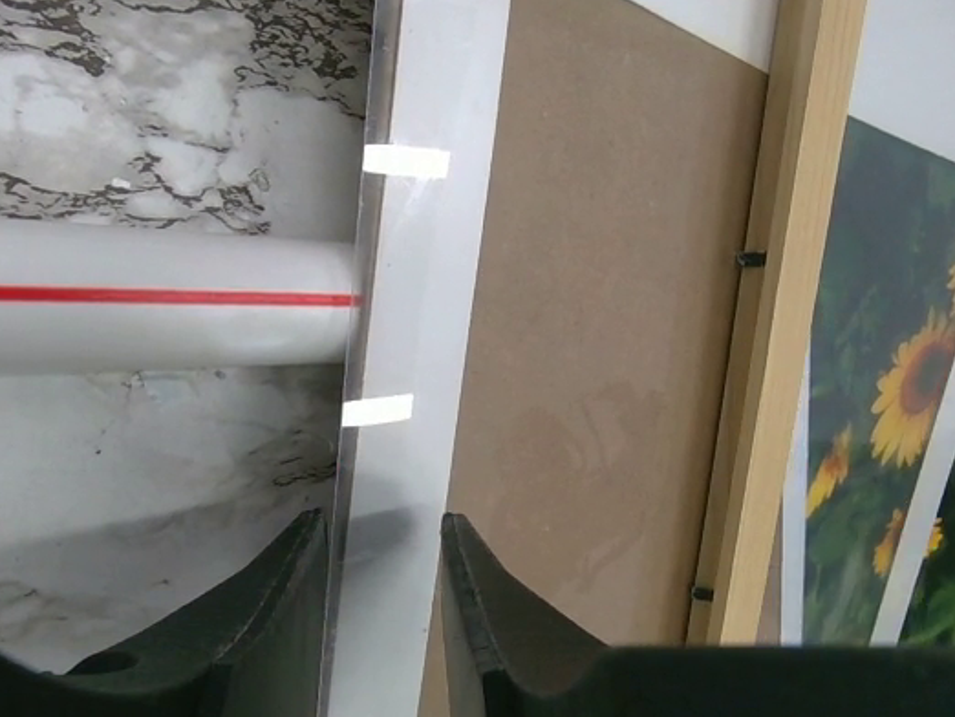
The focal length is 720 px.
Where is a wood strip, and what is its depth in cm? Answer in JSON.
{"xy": [818, 22], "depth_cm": 17.6}
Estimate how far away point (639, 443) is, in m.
0.191
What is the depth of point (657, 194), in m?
0.174
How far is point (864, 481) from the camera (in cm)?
27.5
